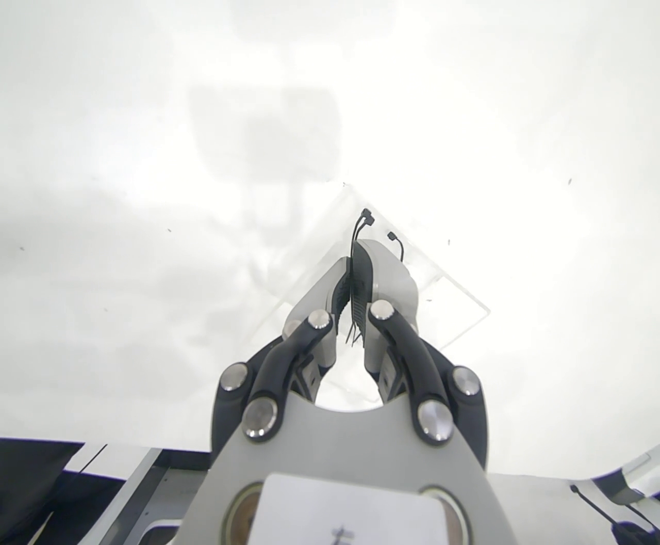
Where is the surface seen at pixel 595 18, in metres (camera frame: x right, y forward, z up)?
(0.114, 0.105, 0.109)

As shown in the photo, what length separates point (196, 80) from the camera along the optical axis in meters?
0.10

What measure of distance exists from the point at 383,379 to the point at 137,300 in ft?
0.52

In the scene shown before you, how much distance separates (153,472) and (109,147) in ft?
2.17

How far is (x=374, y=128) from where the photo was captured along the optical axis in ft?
0.38

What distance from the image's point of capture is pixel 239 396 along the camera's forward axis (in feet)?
0.21

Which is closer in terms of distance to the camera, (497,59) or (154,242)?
(497,59)

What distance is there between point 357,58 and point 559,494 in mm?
3475

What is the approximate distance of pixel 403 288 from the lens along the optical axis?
3.11 inches

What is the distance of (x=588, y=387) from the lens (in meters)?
0.24

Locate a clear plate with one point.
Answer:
[454, 309]

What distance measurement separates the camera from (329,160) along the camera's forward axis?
0.394ft

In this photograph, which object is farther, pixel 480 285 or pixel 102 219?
pixel 480 285

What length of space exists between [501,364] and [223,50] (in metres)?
0.29

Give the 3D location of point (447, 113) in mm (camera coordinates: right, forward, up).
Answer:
(50, 116, 71)

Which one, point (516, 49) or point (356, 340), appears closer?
point (516, 49)

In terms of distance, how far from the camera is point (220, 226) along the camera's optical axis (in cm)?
12.9

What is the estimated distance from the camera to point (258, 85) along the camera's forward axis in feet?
0.34
